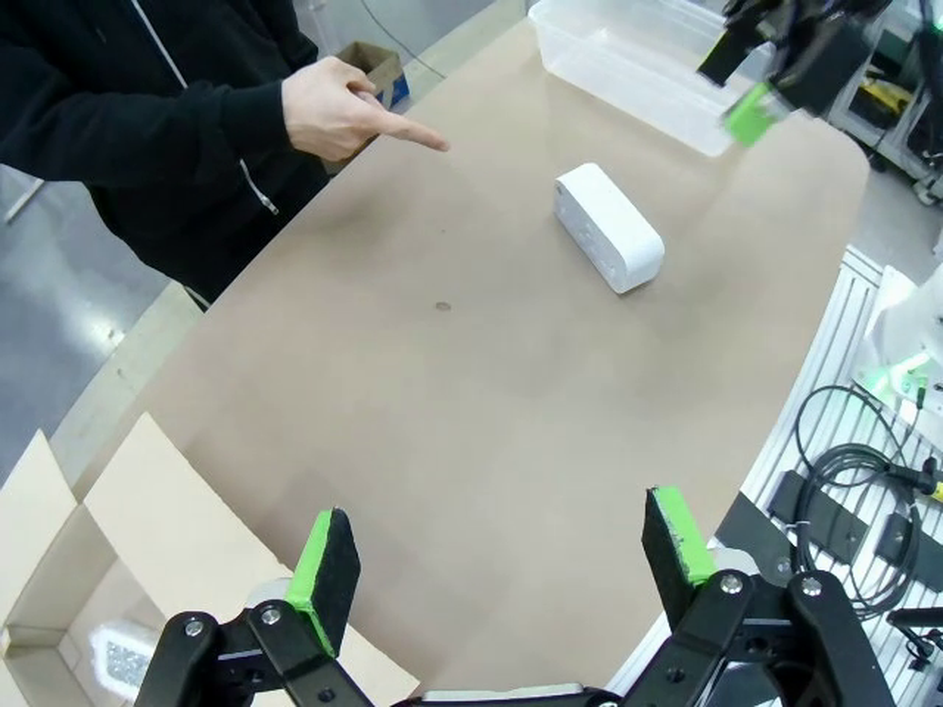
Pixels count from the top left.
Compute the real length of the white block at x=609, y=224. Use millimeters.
About 141 millimeters.
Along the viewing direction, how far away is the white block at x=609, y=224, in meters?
About 0.500 meters.
